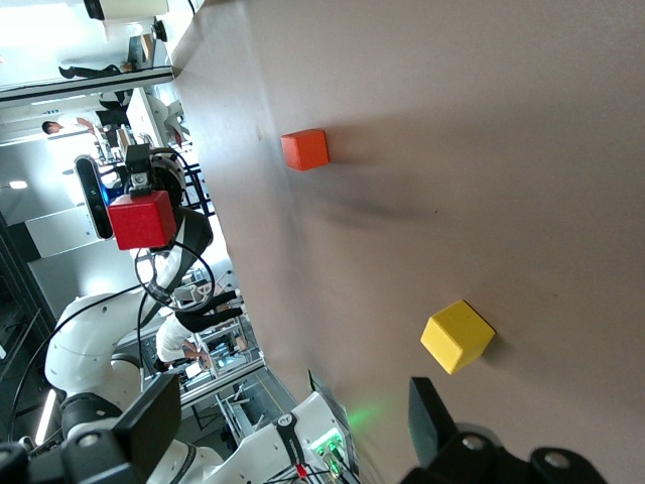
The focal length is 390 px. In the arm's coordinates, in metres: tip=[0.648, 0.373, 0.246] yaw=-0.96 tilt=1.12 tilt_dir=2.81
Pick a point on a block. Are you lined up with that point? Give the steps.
Block: pixel (458, 335)
Going straight down, the gripper lands at: (614, 212)
Offset right in the image ≈ -0.061 m
Offset up in the image ≈ -0.172 m
Image right, in the arm's axes = (cos(yaw), sin(yaw)) = (cos(-0.96), sin(-0.96)) = (0.574, -0.819)
Image up, in the arm's axes = (-sin(yaw), cos(yaw)) = (0.819, 0.574)
Move = offset right · image right + offset up · image up = -0.061 · (0.574, -0.819) + (-0.172) · (0.819, 0.574) = (-0.176, -0.049) m
Goal = tip + move = (0.648, 0.373) + (-0.176, -0.049) = (0.472, 0.324) m
Distance to move = √((-0.176)² + (-0.049)²) = 0.183 m
Lined up (within 0.02 m)? 0.183 ≥ 0.02, so no
